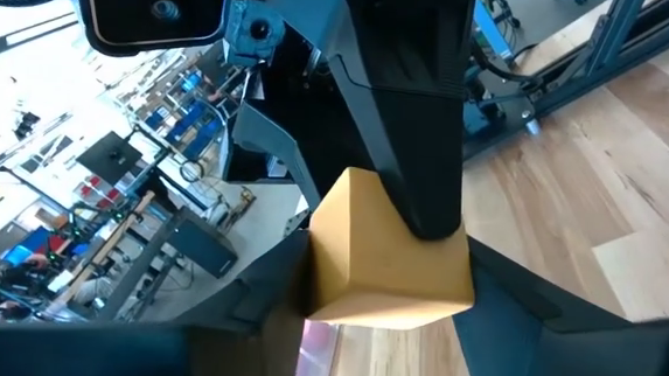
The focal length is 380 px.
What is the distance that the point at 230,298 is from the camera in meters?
0.07

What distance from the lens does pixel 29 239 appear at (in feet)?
12.07

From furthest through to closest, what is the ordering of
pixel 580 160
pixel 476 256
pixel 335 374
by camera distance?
pixel 335 374 → pixel 580 160 → pixel 476 256

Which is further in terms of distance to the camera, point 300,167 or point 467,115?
point 467,115

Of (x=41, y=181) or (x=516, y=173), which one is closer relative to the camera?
(x=516, y=173)

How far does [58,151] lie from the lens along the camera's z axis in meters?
4.06

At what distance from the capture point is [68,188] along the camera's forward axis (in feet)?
13.13

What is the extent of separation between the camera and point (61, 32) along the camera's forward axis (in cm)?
417.6

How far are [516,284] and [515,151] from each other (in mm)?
421

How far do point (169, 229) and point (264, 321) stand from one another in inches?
151.75

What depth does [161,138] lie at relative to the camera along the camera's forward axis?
14.885ft

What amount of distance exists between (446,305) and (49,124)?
16.613 feet

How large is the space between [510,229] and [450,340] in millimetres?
125

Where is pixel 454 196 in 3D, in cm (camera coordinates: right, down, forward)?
(2.8, 0.2, 8.8)

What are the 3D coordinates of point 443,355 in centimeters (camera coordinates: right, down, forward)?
(9.6, 14.8, 33.1)

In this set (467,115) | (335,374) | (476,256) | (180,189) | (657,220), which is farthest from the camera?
(180,189)

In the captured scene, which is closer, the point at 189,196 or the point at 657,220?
the point at 657,220

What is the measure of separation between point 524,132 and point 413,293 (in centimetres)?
44.3

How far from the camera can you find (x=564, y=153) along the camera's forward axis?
0.39 m

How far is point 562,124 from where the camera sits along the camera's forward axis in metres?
0.42

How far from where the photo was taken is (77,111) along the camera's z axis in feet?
13.83

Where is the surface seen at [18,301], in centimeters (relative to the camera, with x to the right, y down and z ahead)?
(-281.0, 101.1, 340.9)

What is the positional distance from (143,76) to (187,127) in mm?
765
